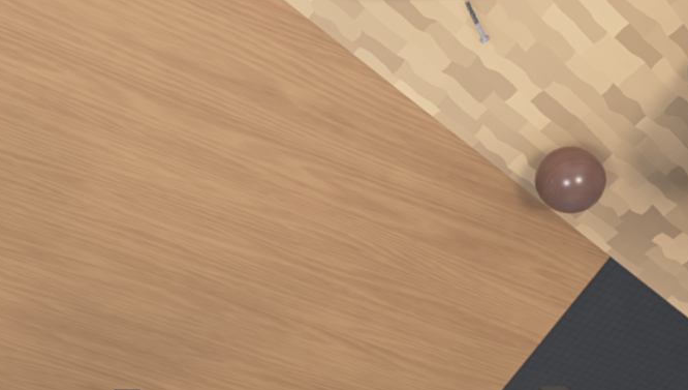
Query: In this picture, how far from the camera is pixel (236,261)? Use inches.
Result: 18.2
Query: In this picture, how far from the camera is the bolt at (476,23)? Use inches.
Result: 14.3
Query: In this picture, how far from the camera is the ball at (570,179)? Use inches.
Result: 14.7
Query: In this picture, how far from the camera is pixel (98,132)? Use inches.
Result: 16.3
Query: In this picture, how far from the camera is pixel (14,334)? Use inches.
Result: 20.0
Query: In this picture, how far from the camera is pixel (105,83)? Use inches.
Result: 15.6
